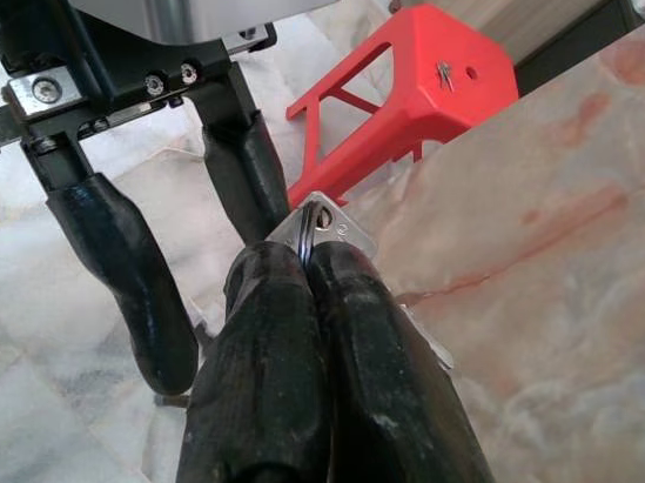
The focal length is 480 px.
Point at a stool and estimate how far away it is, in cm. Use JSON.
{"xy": [452, 82], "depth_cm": 81.8}
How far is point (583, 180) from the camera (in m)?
0.306
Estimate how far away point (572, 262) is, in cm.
29.4
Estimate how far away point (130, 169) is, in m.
0.941
